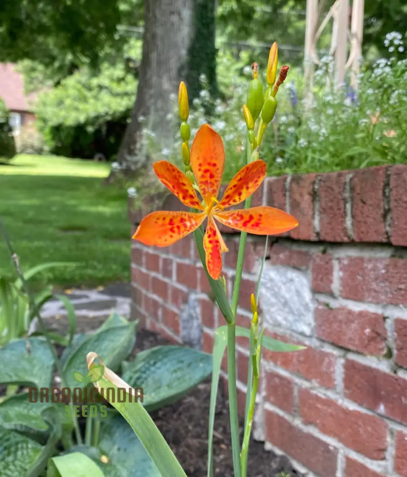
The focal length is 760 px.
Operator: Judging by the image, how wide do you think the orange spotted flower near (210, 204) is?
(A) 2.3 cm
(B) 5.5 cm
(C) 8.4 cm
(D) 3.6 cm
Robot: (B)
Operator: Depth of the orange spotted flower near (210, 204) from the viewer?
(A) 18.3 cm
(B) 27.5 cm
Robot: (B)
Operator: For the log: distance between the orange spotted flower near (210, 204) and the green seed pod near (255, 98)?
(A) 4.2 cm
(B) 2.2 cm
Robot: (A)
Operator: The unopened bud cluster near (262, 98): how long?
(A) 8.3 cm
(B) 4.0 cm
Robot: (B)
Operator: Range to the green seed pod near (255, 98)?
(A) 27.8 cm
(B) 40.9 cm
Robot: (A)
